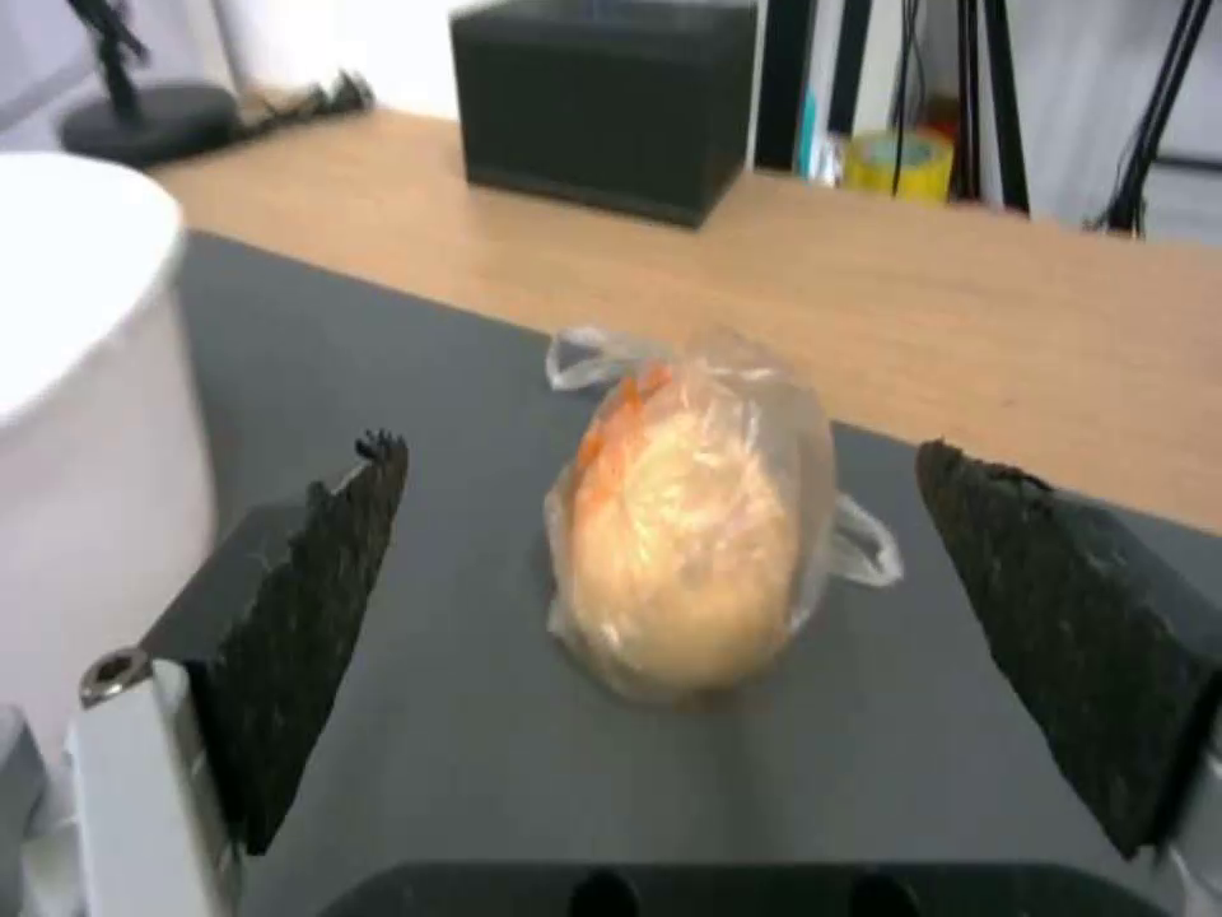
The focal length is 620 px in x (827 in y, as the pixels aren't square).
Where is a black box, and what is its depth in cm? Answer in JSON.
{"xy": [597, 108], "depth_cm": 43.8}
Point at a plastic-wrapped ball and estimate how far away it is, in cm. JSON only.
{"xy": [686, 534], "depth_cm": 18.8}
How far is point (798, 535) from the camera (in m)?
0.196
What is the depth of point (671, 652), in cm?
18.7
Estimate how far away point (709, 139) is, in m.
0.429
